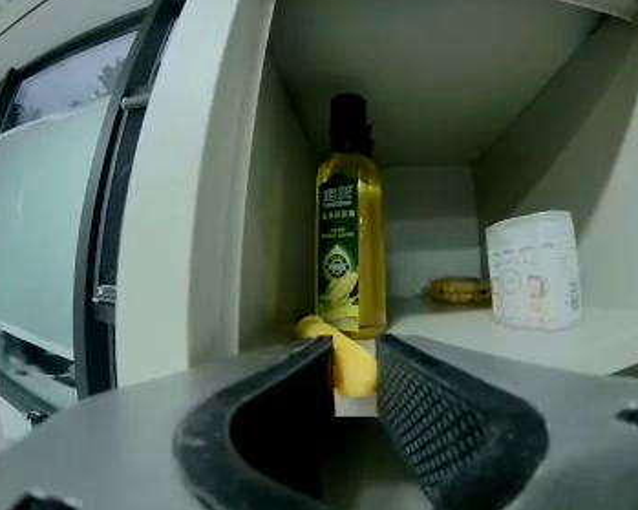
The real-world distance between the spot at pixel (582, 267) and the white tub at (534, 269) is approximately 11cm.
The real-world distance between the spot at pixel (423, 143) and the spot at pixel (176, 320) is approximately 39cm.
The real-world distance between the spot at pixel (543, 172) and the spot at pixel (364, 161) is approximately 22cm.
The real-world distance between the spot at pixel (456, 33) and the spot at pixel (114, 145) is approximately 129cm.
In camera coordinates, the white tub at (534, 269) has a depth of 16cm.
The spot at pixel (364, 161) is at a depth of 22cm.
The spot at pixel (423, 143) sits 37cm from the camera.
